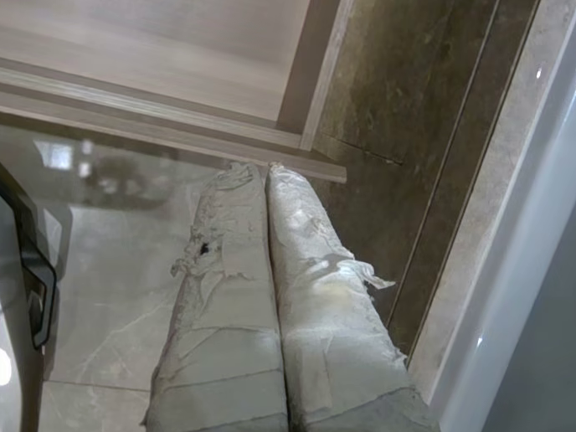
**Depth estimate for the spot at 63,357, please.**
Close to 114.2 centimeters.

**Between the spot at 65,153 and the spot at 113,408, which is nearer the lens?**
It looks like the spot at 65,153 is nearer.

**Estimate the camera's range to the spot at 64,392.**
Somewhere near 116.9 centimeters.

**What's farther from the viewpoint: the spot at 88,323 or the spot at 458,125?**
The spot at 88,323 is deeper.

